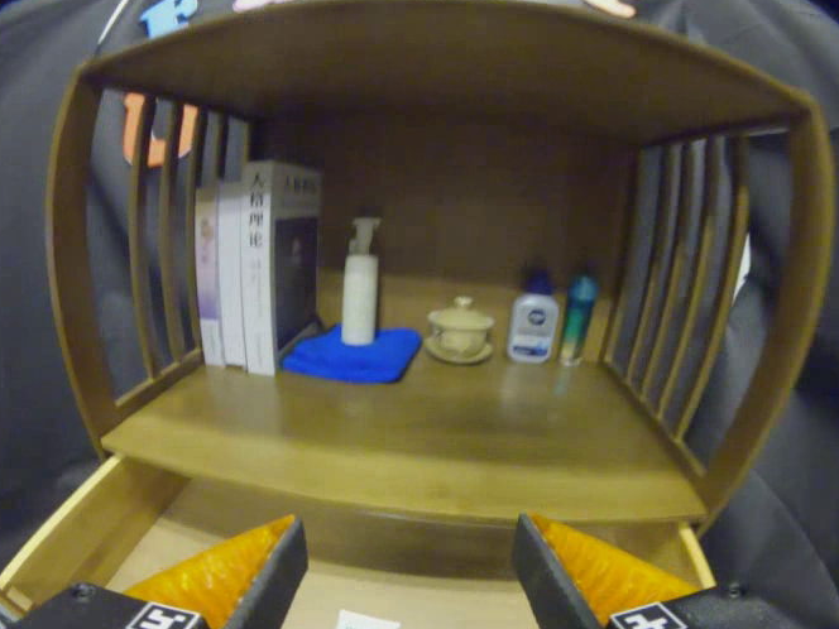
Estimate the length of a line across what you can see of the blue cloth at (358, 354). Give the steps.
Physical span ≈ 14.9 cm
Edges: (291, 352), (414, 356)
Apparent span = sqrt((414 - 291)^2 + (356 - 352)^2) = 123 px
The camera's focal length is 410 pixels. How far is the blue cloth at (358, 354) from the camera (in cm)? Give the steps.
Distance = focal length * physical span / apparent span = 410 * 14.9 / 123 = 49.7 cm
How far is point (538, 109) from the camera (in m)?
0.348
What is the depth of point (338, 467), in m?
0.302
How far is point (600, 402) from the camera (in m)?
0.435
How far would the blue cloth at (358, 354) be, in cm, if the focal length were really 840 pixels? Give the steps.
Distance = focal length * physical span / apparent span = 840 * 14.9 / 123 = 101.8 cm
